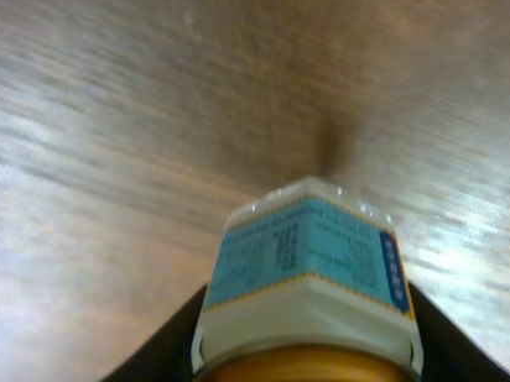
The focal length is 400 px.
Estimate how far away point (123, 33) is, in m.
0.10
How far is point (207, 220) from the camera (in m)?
0.13
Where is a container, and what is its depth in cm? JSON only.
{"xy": [306, 319], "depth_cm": 6.1}
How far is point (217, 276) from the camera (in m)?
0.08
